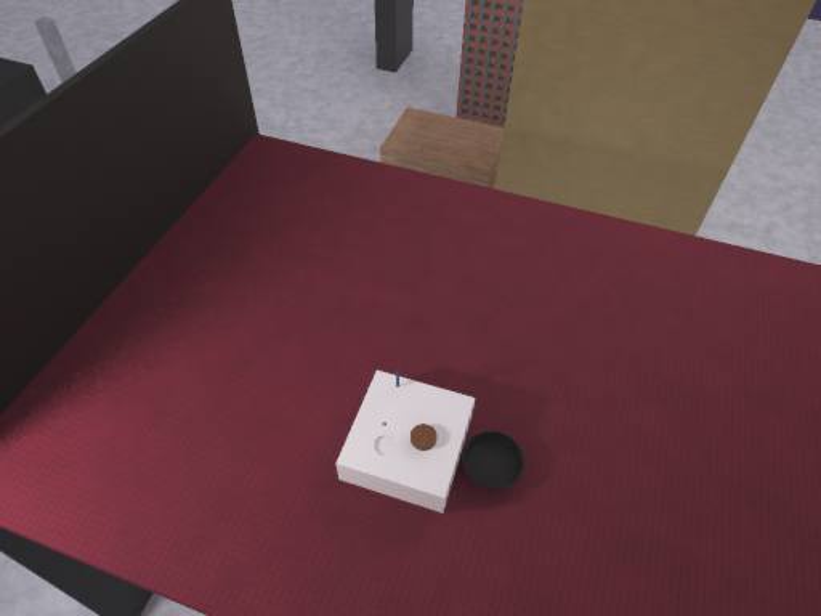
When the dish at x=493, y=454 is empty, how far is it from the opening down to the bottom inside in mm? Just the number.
17
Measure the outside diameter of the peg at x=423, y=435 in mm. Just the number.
43
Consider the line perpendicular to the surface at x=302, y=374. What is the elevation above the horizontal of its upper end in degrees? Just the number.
90
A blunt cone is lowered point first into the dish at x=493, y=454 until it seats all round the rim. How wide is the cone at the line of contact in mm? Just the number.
98
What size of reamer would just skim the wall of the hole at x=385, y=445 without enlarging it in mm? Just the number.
35
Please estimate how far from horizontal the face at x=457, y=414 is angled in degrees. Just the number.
0
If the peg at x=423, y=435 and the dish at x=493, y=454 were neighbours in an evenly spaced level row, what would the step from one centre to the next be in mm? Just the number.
119
